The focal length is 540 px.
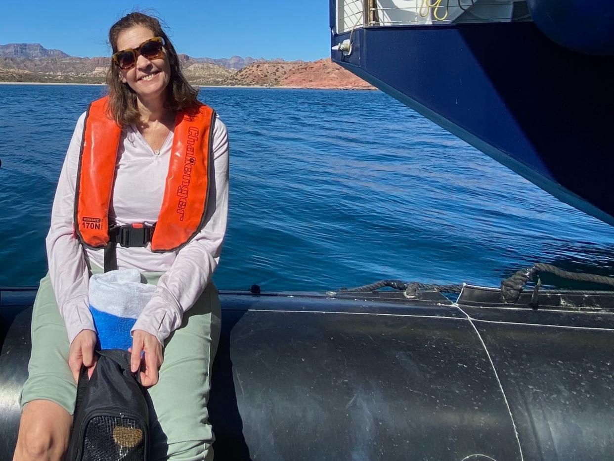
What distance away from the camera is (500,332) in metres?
2.10

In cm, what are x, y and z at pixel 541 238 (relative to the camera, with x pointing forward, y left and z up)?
(666, -287, -9)

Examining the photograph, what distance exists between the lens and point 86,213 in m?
1.87

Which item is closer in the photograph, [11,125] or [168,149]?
[168,149]

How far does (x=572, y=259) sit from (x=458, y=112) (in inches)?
137

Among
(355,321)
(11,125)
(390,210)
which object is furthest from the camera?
(11,125)

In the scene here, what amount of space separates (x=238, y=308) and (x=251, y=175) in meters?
7.77

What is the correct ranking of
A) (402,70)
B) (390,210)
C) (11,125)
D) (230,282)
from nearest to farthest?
(402,70) → (230,282) → (390,210) → (11,125)

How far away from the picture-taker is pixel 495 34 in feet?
10.0

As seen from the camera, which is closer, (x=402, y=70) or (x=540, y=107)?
(x=540, y=107)

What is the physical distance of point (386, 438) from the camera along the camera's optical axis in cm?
176

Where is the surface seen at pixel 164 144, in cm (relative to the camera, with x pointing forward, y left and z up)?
(200, 52, 32)

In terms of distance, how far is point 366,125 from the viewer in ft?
67.0

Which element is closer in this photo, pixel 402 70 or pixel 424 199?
pixel 402 70

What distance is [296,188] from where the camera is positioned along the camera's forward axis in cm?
904

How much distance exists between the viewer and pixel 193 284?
182cm

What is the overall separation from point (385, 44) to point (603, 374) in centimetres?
259

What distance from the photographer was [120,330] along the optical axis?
1727 millimetres

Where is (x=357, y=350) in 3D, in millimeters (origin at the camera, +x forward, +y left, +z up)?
(1991, -186, -440)

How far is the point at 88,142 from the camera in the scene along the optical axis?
1.91m

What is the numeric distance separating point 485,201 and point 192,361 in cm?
750

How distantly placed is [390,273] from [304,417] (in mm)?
3660

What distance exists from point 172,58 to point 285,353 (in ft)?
3.83
